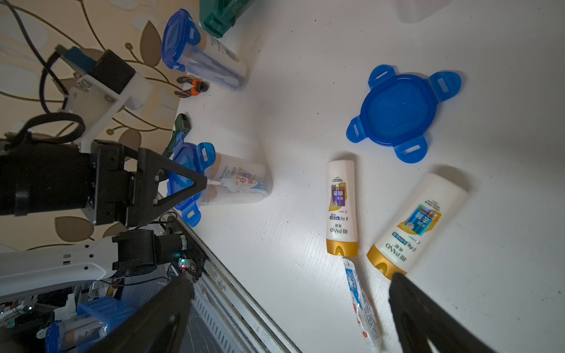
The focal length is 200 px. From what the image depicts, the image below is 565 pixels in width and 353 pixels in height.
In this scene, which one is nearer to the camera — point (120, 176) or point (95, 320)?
point (120, 176)

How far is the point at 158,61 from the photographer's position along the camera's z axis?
60.3 cm

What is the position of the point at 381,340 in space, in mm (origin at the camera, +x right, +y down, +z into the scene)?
(115, 190, 240)

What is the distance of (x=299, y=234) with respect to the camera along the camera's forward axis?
0.317m

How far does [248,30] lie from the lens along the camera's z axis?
0.441 metres

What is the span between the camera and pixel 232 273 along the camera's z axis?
39.4cm

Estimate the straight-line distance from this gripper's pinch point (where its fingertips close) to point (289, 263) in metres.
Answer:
0.243

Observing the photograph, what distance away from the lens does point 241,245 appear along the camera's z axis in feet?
1.268

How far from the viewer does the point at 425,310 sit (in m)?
0.073

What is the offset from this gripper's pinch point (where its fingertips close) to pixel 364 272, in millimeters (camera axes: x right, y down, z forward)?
(101, 71, 163)

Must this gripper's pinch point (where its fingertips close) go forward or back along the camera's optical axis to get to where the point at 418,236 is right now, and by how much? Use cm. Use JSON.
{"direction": "forward", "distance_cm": 11.2}

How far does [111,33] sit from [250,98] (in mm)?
439

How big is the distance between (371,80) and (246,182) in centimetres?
22.7

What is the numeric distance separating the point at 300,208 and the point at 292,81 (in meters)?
0.210

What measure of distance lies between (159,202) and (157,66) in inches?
22.58

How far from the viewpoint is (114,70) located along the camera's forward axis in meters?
0.211

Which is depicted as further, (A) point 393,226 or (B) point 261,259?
(B) point 261,259

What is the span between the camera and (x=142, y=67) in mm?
580

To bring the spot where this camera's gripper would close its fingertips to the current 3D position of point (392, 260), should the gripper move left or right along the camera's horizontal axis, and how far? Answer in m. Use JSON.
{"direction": "right", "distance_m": 0.116}

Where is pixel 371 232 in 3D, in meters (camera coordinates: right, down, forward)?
(0.110, 0.073, 0.257)

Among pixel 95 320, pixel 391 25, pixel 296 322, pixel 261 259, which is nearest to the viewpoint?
pixel 391 25

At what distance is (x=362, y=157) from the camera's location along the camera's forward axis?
0.897ft

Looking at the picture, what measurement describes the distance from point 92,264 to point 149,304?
0.427m

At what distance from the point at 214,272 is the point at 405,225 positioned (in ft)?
1.281

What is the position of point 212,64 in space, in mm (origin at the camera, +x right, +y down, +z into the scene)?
(-143, -191, 374)

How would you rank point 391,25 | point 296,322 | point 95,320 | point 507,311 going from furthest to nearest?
point 95,320
point 296,322
point 391,25
point 507,311

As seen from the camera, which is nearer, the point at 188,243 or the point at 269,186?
the point at 269,186
